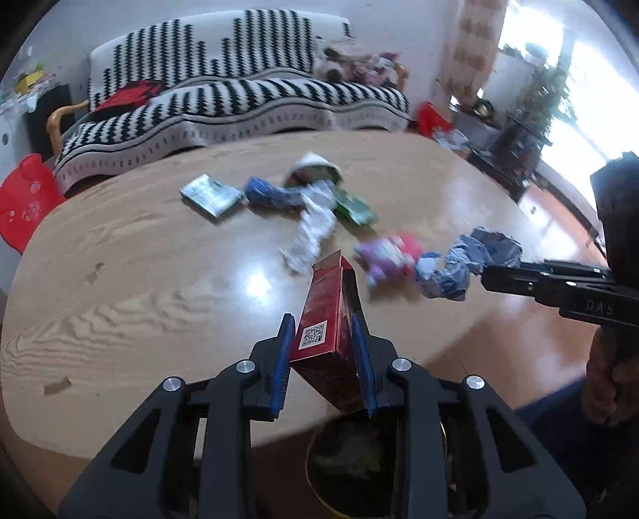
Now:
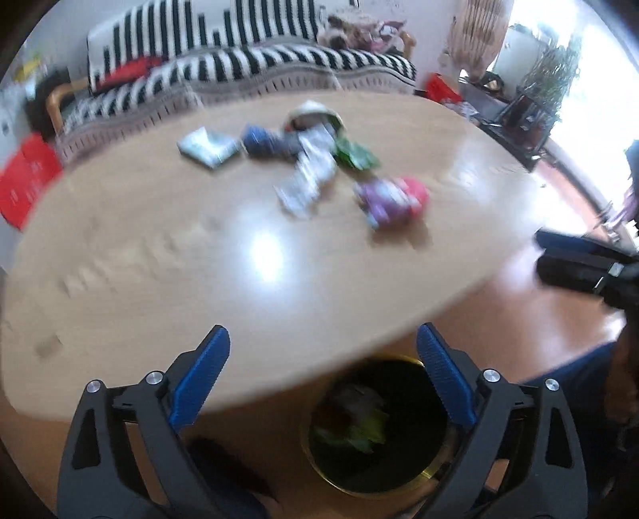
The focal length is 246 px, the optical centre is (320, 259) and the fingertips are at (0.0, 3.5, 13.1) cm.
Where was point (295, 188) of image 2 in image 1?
[298, 247]
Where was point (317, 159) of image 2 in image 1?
[318, 216]
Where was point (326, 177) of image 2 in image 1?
[327, 233]
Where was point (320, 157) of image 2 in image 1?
[321, 214]
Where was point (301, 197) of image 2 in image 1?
[304, 257]
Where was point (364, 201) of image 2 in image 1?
[363, 259]
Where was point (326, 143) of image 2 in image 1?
[326, 198]
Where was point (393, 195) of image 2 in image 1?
[390, 255]
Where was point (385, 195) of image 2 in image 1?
[383, 255]
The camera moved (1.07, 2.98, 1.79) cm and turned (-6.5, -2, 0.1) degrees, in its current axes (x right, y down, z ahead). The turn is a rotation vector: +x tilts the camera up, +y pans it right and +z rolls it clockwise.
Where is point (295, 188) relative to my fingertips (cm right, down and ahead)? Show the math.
Match in image 1: (298, 247)
Lens distortion: too large to triangulate
Depth ≈ 25.7 cm
Right of the camera ≈ -2.6 cm
Down from the camera ≈ -7.6 cm
Offset = (right, down, depth) - fingertips = (-2.6, -7.6, 25.7) - (0.0, 3.5, 13.1) = (-2.6, -11.1, 12.6) cm
Between the fingers? no
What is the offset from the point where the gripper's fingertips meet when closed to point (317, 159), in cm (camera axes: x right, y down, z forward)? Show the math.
Match in image 1: (318, 216)
Lens distortion: too large to triangulate
Depth ≈ 26.8 cm
Right of the camera ≈ -0.3 cm
Down from the camera ≈ -11.5 cm
Offset = (right, down, depth) - fingertips = (-0.3, -11.5, 26.8) - (0.0, 3.5, 13.1) = (-0.3, -15.0, 13.7) cm
Between the fingers? no
